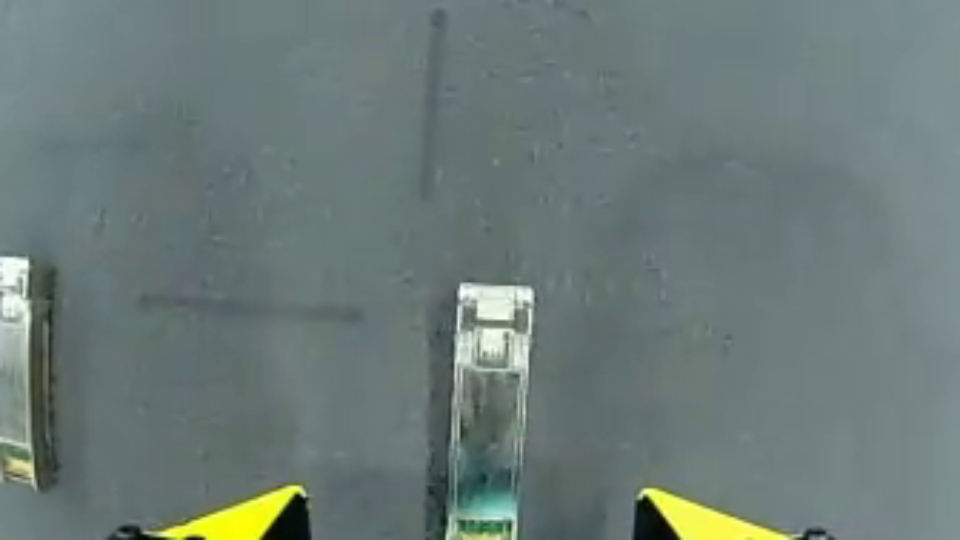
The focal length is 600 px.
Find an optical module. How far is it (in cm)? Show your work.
Position in the image: (487, 410)
Edges: (449, 423), (526, 427)
Size in pixels = sqrt((526 - 449)**2 + (427 - 423)**2) = 77 px
Physical size ~ 1.5 cm
Depth = focal length * physical size / size in pixels = 600 * 1.5 / 77 = 11.7 cm
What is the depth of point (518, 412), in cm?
11.5
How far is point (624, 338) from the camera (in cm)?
12.2
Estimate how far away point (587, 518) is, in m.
0.118
